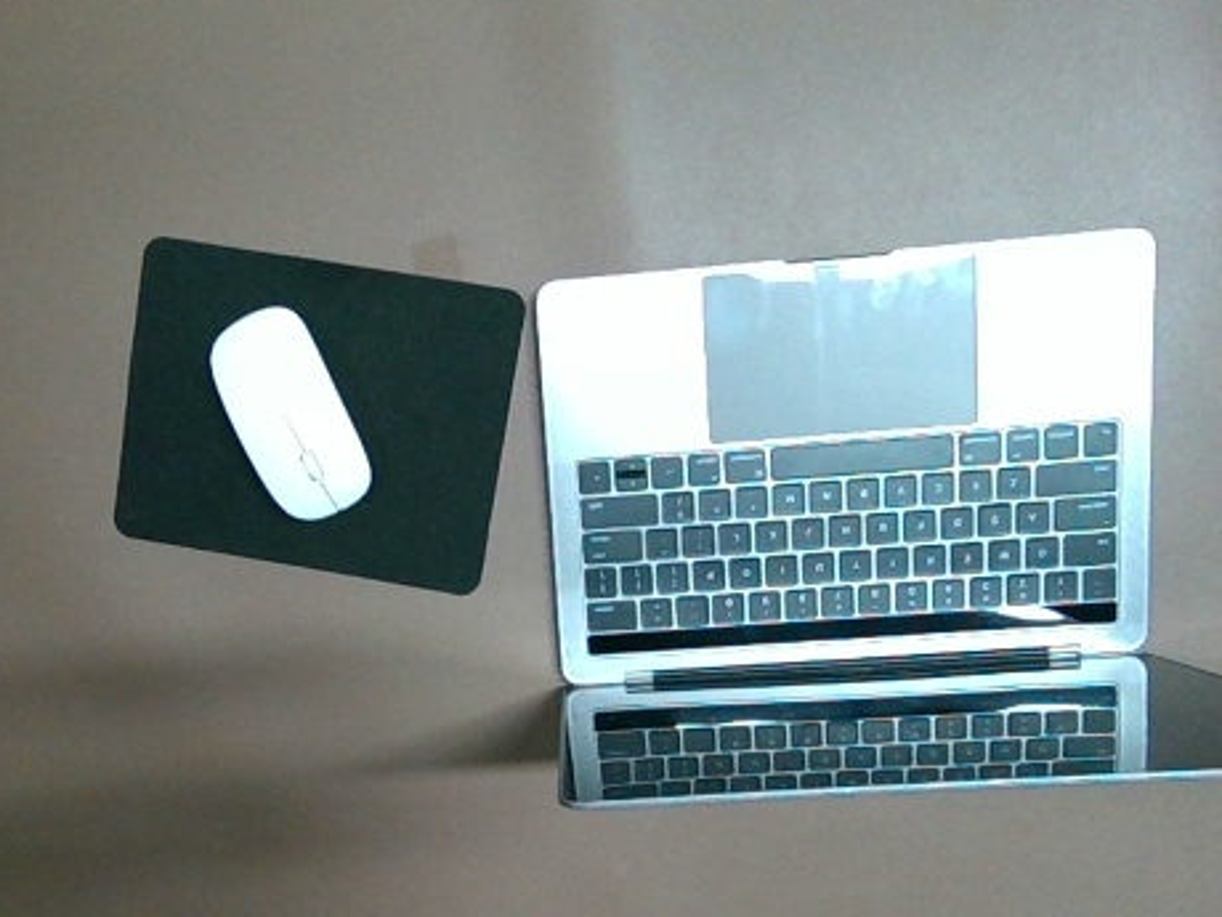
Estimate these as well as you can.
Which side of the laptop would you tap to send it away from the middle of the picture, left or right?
left
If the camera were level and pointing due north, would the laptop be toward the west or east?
east
